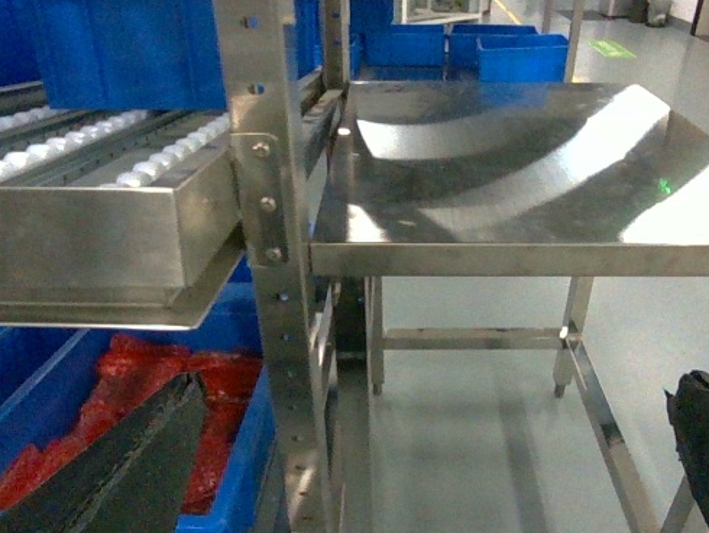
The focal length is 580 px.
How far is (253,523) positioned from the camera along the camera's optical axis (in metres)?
0.787

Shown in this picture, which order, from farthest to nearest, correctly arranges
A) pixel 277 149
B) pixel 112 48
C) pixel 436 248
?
1. pixel 112 48
2. pixel 436 248
3. pixel 277 149

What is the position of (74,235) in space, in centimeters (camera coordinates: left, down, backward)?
(17.3, -1.9, -36.7)

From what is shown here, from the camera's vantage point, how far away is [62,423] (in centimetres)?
90.2

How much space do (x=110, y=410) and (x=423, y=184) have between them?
1.929ft

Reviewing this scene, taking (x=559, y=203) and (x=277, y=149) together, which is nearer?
(x=277, y=149)

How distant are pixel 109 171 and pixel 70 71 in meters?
0.240

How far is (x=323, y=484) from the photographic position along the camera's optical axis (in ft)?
2.339

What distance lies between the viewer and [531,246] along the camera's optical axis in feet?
1.824

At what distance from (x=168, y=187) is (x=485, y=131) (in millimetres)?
602

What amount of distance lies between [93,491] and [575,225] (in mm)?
582

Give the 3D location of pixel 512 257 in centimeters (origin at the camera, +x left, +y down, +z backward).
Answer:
(-15.5, -0.9, -56.2)

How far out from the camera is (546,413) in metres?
1.410

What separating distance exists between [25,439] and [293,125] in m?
0.632

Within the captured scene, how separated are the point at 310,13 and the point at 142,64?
0.377 m

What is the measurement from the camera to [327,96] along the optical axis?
1.010 metres

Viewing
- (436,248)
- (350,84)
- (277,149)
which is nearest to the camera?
(277,149)

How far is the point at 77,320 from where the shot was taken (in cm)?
39.7

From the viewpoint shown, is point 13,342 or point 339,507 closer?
point 339,507

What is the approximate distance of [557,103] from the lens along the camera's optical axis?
972 mm

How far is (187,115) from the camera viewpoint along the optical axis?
0.853 m

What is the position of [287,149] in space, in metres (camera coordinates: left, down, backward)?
(0.054, -0.094, -0.471)

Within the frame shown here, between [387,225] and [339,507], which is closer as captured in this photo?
[387,225]
